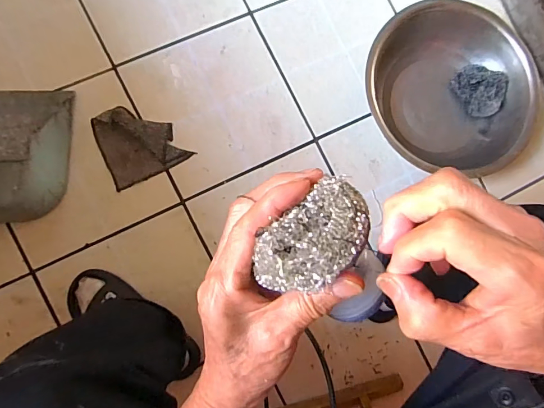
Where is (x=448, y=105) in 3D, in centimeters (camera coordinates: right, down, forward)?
(39.8, -21.7, 83.7)

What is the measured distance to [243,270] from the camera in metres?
0.22

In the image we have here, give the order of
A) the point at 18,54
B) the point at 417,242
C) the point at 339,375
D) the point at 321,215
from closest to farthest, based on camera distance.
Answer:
the point at 417,242 < the point at 321,215 < the point at 339,375 < the point at 18,54

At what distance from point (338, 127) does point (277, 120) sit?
13.0 centimetres

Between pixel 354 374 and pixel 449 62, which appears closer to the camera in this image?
pixel 354 374

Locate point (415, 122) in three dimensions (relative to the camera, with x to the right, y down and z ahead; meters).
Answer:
(0.319, -0.176, 0.830)

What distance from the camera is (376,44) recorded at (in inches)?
30.21

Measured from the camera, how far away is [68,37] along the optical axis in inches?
32.97

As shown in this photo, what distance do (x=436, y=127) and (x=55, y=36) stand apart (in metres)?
0.80

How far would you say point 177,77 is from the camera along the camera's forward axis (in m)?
0.83

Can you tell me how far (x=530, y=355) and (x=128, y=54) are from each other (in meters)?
0.87

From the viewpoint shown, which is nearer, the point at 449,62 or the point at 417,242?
the point at 417,242

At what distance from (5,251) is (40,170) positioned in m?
0.29

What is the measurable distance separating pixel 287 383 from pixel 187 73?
0.67 m

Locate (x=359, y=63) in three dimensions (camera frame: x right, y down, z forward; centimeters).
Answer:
(19.5, -30.0, 84.5)

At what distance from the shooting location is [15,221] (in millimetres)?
745

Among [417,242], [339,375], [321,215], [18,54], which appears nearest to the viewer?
[417,242]

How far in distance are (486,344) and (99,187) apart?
2.523 feet

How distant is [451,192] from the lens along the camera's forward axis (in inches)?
6.96

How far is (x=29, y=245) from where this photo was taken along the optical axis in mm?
778

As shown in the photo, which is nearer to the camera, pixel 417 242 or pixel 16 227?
pixel 417 242

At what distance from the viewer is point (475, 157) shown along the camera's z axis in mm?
822

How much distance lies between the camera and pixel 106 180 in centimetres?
79.8
